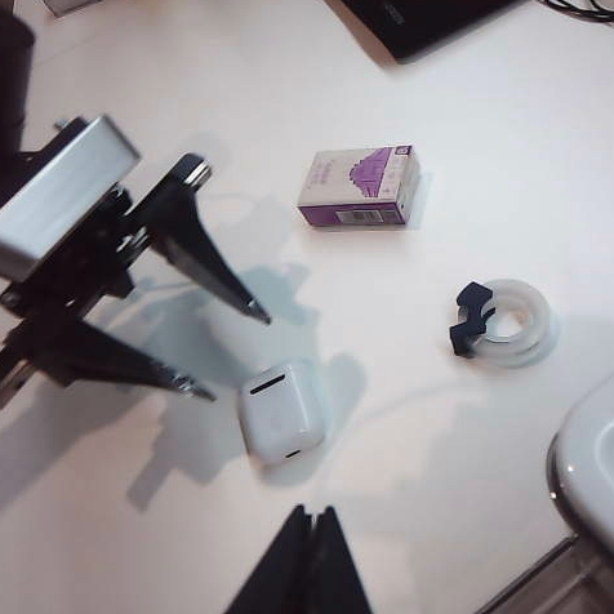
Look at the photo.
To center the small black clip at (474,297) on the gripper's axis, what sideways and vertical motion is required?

right: 6.2 centimeters, down: 8.7 centimeters

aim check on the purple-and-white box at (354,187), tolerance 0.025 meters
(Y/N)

N

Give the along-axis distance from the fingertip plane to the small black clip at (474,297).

about 22.0 centimeters

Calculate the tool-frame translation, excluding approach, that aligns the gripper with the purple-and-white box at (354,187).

left: 0.9 centimeters, down: 5.9 centimeters

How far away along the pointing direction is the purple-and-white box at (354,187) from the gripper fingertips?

about 31.5 centimeters

